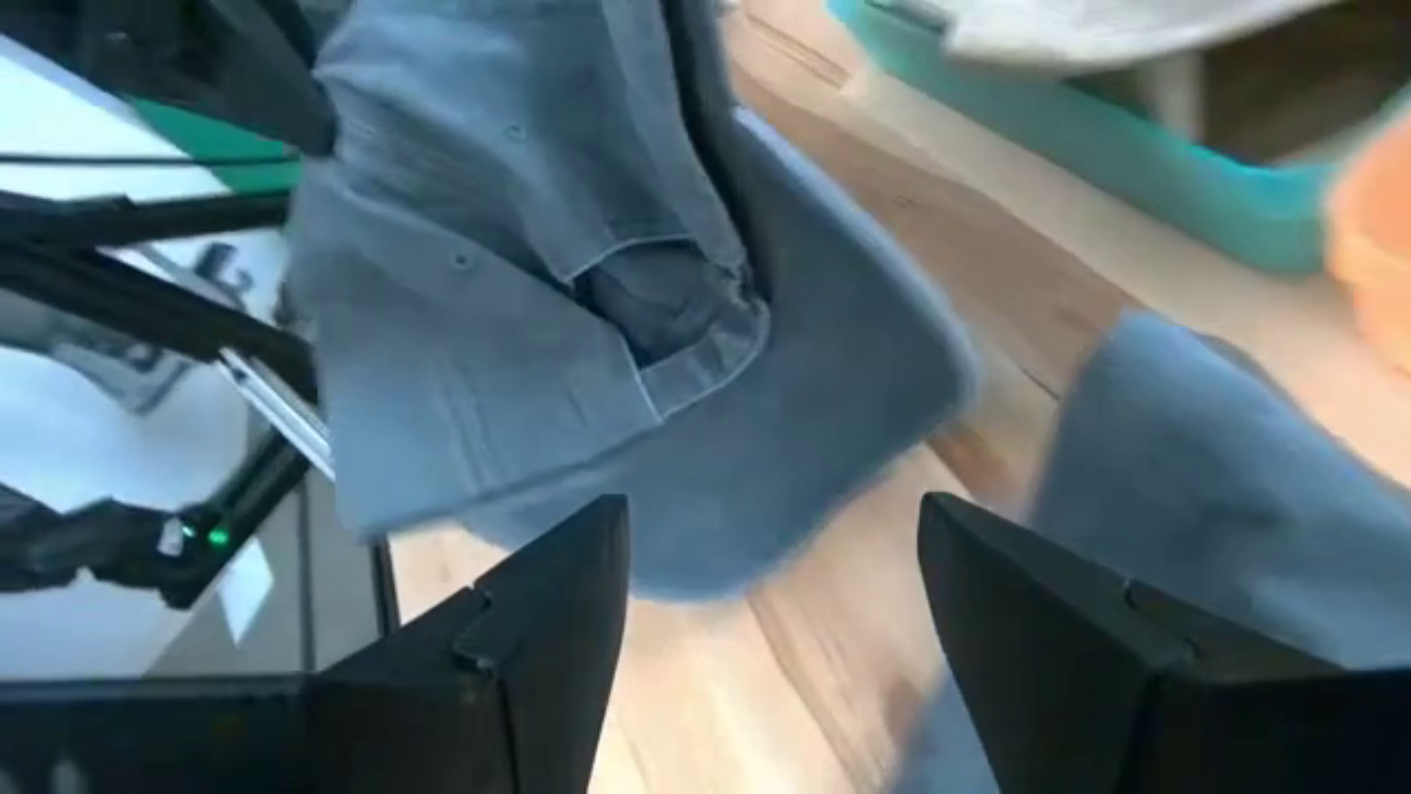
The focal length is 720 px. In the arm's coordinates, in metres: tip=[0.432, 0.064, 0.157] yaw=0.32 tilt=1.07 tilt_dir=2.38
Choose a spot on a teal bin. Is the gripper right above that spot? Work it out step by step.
Teal bin: pixel (1246, 208)
Spot straight below the gripper: (1090, 662)
Error right in the picture ≈ 0.078 m
Error up in the picture ≈ 0.105 m
Picture right, in the arm's axes = (cos(yaw), sin(yaw)) = (cos(0.32), sin(0.32)) = (0.949, 0.315)
Picture up, in the arm's axes = (-sin(yaw), cos(yaw)) = (-0.315, 0.949)
Move = error right × picture right + error up × picture up = 0.078 × (0.949, 0.315) + 0.105 × (-0.315, 0.949) = (0.041, 0.124) m
New position = tip + move = (0.432, 0.064) + (0.041, 0.124) = (0.473, 0.188) m
Distance to move = √(0.041² + 0.124²) = 0.131 m
Lined up (within 0.02 m)? 0.131 ≥ 0.02, so no
